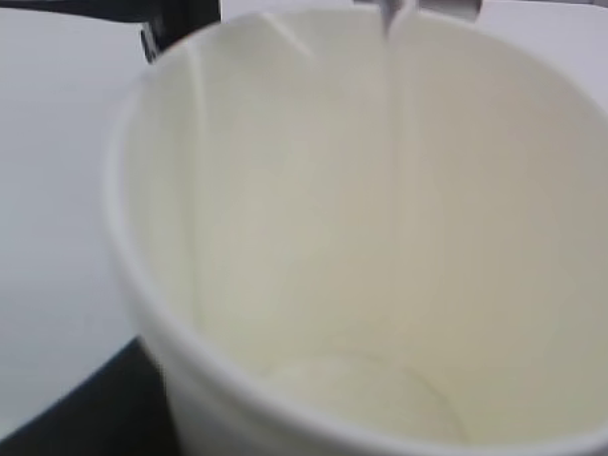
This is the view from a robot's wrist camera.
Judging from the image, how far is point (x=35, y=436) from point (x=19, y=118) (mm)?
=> Around 339 millimeters.
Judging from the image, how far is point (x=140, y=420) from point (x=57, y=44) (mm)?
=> Around 431 millimeters.
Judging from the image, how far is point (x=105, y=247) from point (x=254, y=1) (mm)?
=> Around 315 millimeters.
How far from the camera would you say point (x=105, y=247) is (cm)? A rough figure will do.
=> 28 centimeters from the camera.
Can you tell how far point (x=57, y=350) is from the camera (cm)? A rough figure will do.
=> Its depth is about 24 centimeters.
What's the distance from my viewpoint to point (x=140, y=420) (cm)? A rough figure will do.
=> I'd estimate 8 centimeters.
